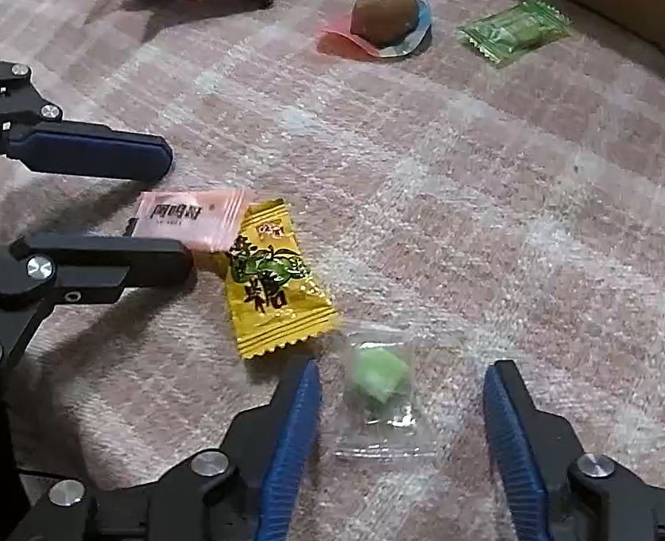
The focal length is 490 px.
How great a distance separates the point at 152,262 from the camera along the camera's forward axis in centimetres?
13.8

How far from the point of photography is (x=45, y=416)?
13.6 cm

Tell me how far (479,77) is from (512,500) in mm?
149

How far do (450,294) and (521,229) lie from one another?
3.1 centimetres

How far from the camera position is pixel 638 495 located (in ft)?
0.206

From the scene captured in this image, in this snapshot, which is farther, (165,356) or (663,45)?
(663,45)

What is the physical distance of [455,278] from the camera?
0.446 ft

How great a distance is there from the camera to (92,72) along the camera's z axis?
207 mm

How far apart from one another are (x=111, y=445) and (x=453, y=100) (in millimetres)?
162

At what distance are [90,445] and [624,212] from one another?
183mm

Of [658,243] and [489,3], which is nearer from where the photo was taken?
[658,243]

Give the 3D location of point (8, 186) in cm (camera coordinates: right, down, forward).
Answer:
(-14.7, -3.5, 18.3)

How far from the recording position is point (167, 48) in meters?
0.204

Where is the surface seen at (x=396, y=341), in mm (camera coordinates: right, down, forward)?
(17, 19, 131)

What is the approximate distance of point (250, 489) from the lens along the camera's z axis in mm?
78

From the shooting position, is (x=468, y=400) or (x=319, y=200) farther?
(x=319, y=200)

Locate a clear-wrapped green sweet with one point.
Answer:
[380,377]

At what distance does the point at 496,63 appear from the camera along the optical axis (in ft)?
0.568
